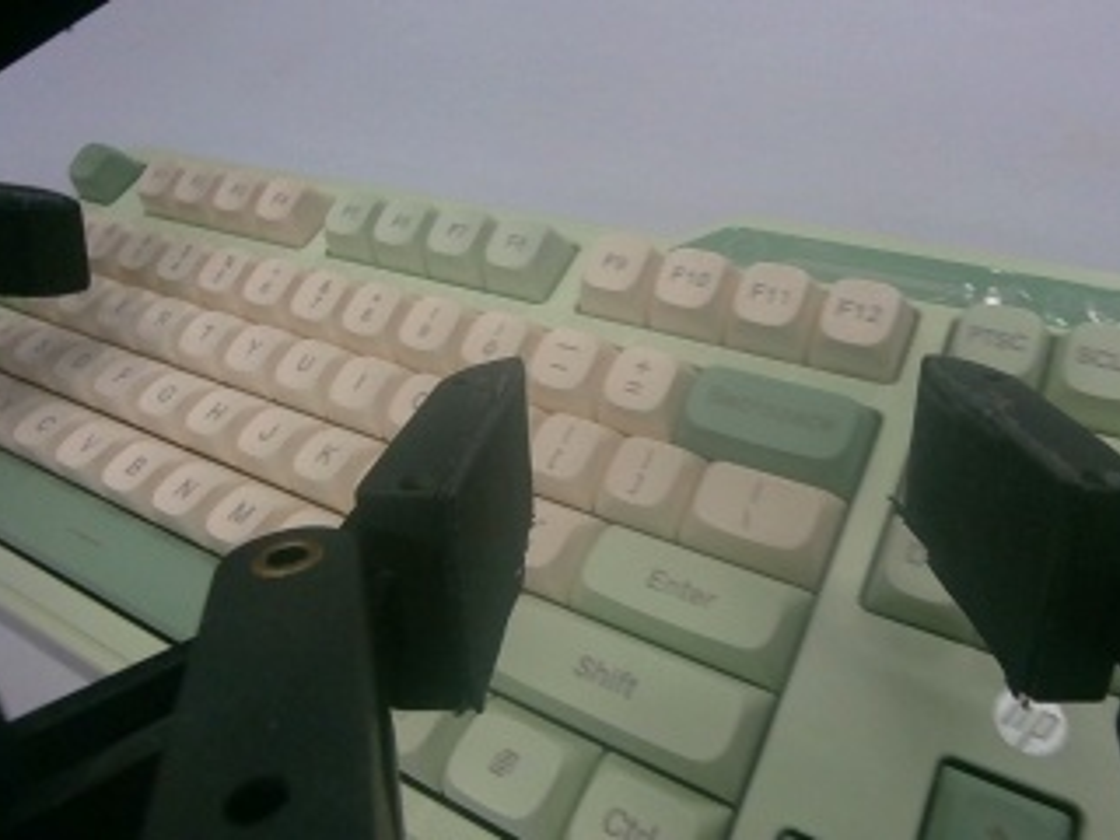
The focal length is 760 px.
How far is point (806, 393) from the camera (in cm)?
14.6
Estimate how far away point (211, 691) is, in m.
0.055
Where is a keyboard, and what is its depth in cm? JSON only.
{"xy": [747, 680], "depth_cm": 12.6}
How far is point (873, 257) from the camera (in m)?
0.170
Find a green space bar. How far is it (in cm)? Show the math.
Location: (145, 568)
Opposite edges: (55, 573), (94, 495)
Span in the image = √((94 - 55)² + (573 - 495)²) = 87 px
Physical span ≈ 1.8 cm
Depth = focal length × physical span / span in the image = 760 × 1.8 / 87 = 15.7 cm
